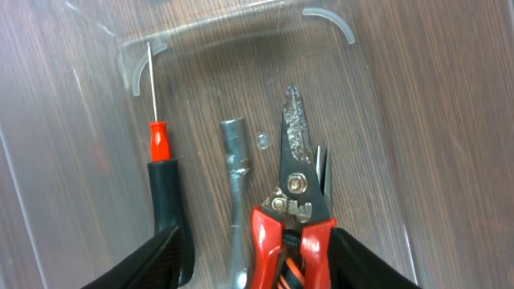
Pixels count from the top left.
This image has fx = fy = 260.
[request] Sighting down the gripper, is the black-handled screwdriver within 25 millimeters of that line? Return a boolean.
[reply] False
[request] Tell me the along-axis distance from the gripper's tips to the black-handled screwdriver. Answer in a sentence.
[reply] For the fingertips to be even with the black-handled screwdriver, the arm must advance 60 millimeters.
